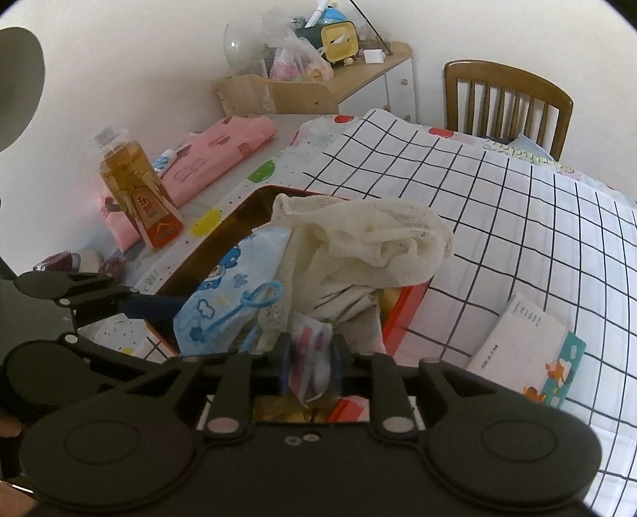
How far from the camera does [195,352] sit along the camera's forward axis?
18.0 cm

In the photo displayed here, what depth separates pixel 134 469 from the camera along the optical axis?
1.51 inches

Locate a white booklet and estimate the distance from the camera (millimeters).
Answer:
(522, 338), 177 millimeters

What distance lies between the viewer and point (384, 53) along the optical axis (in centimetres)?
76.4

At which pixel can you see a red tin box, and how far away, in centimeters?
[402, 318], 19.6 centimeters

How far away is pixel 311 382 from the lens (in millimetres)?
127

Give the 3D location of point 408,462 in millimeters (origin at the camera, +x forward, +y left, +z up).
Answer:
(46, -18, -37)

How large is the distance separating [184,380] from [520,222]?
13.51 inches

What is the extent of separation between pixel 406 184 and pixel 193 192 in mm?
323

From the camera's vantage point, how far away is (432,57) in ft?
2.551

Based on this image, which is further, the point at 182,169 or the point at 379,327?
the point at 182,169

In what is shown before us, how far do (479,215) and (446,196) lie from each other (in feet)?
0.157

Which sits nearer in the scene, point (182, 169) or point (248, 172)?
point (248, 172)

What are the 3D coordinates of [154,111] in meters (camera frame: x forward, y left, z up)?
(0.544, 0.367, 0.371)

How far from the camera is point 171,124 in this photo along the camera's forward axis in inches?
23.37

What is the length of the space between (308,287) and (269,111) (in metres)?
0.543

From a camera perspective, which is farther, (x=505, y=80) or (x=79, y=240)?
(x=505, y=80)

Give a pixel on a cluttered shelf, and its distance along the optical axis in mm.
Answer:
[319,76], 603 mm

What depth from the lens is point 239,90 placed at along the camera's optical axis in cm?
58.8

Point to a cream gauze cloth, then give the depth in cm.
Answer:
(370, 239), 18.7 cm

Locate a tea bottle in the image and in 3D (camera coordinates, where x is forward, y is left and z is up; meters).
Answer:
(135, 187), at (0.309, 0.218, 0.104)

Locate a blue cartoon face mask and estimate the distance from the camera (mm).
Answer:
(223, 294), 192 mm

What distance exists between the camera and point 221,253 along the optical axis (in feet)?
0.919
